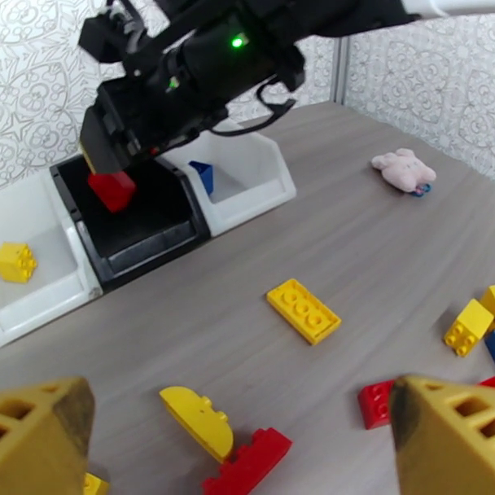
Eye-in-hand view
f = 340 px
In Hebrew reading order, which of the small yellow studded plastic brick at column 15, row 265 or the yellow lego at column 303, row 310 would be read first?
(a) the yellow lego (b) the small yellow studded plastic brick
Answer:
a
To slide the small yellow studded plastic brick at column 15, row 265 horizontally in the image until it touches the yellow lego at column 303, row 310, which way does the small yellow studded plastic brick at column 15, row 265 move, right or left?
(a) left (b) right
Answer:
b
With only the camera's flash as light, would the small yellow studded plastic brick at column 15, row 265 receive more flash light than the red lego at column 255, row 461?
(a) yes (b) no
Answer:
b
After mirroring the image left-to-right, which would appear higher, the small yellow studded plastic brick at column 15, row 265 or the red lego at column 255, row 461?
(a) the red lego (b) the small yellow studded plastic brick
Answer:
b
If one sentence says the black container at column 151, row 219 is not left of centre and another says the black container at column 151, row 219 is not right of centre, which sentence is correct, the first or the second?
(a) the second (b) the first
Answer:
a
Suppose someone stood far beyond both objects, looking straight back toward the camera. Which would be nearer to them, the small yellow studded plastic brick at column 15, row 265 or the red lego at column 255, row 461?
(a) the small yellow studded plastic brick (b) the red lego
Answer:
a
